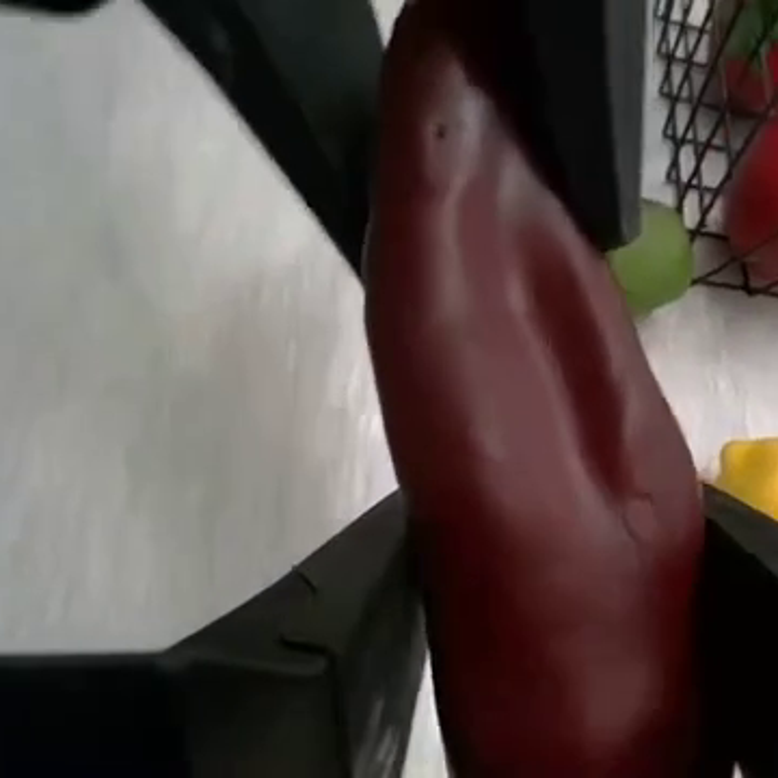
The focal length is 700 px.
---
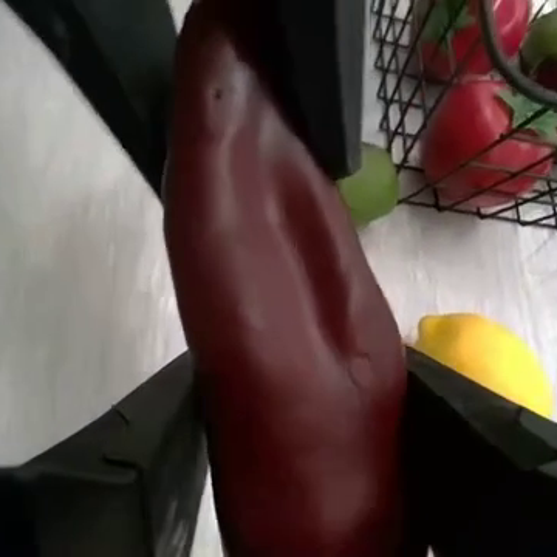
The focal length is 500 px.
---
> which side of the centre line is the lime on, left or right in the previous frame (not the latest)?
right
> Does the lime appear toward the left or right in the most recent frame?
right
